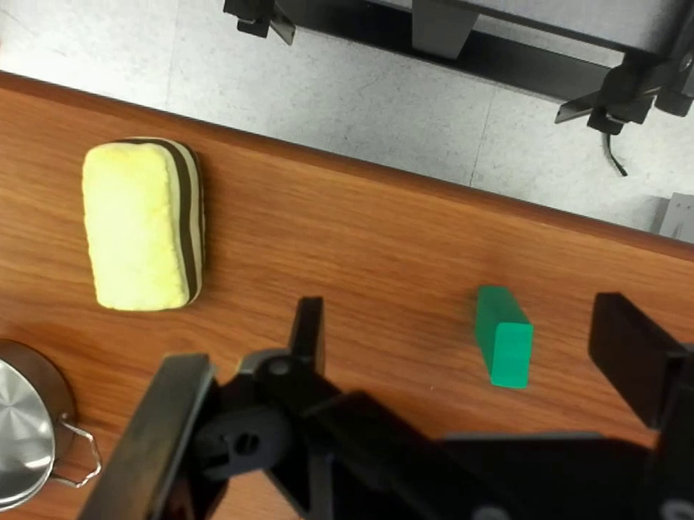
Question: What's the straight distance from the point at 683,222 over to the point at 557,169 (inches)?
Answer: Best guess: 9.7 in.

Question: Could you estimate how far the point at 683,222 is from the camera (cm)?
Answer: Looks like 87.1 cm.

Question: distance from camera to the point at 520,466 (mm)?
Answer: Close to 88 mm.

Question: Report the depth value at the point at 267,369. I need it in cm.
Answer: Estimated at 11.5 cm.

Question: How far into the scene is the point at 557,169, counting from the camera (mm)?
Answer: Its depth is about 1024 mm.

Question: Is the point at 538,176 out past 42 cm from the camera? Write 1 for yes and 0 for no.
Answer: 1

